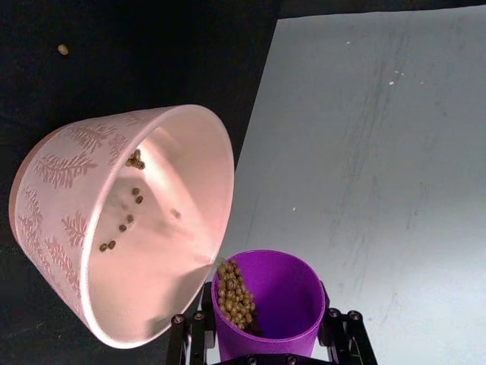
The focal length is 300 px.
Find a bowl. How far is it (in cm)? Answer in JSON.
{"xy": [52, 183], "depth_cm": 12.9}
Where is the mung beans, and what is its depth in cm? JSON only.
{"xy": [235, 292], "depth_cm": 15.5}
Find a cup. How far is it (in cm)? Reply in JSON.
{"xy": [283, 300], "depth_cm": 15.9}
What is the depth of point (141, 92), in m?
0.22
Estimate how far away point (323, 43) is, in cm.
72.1
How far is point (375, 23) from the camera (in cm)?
68.9
